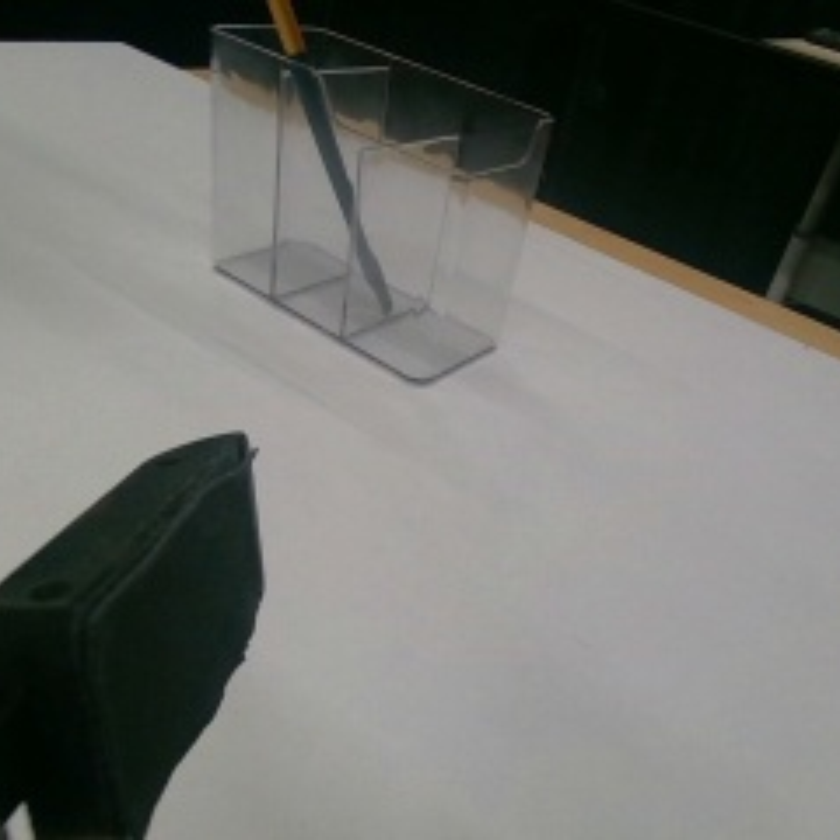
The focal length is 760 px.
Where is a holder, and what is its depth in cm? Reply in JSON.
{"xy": [376, 155], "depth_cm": 26.3}
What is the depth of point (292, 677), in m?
0.185
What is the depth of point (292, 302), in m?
0.322
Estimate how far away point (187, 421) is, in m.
0.255
